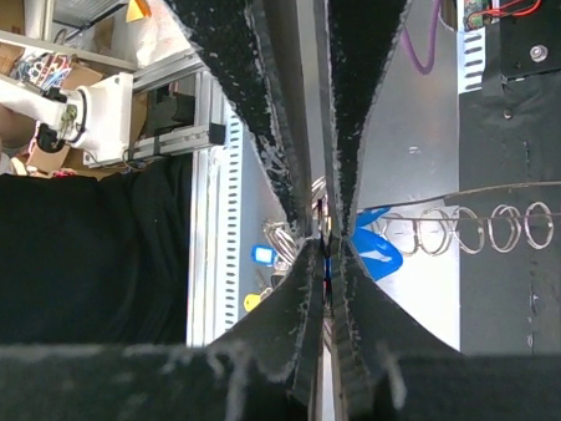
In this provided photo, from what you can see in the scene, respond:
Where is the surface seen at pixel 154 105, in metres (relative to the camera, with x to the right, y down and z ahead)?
(-0.212, -0.181, 0.934)

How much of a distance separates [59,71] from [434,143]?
228.9cm

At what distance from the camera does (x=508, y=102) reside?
446 millimetres

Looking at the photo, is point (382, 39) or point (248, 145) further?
point (248, 145)

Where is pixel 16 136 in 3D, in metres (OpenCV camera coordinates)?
(-0.445, -0.127, 0.953)

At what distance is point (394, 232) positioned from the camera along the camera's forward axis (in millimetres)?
537

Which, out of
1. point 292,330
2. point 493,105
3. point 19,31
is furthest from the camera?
point 19,31

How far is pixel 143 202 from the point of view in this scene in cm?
106.3

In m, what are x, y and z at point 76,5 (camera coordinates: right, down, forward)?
(-1.096, -1.111, 2.963)

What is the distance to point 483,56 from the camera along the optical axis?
46.5cm

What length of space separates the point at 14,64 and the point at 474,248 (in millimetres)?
2611

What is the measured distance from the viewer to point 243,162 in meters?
0.738

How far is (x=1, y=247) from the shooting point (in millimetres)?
937

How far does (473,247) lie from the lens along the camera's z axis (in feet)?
1.533

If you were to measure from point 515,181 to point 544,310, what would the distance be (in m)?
0.109

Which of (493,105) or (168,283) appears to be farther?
(168,283)

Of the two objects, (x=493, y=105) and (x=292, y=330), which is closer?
(x=292, y=330)

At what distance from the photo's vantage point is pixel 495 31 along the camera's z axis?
1.490ft

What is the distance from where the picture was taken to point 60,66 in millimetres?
2441

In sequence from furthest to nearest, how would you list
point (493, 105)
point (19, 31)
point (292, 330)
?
point (19, 31) → point (493, 105) → point (292, 330)

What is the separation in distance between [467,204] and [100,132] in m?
0.679

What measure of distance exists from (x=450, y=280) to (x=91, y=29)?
3123 mm

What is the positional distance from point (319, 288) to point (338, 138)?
31 millimetres
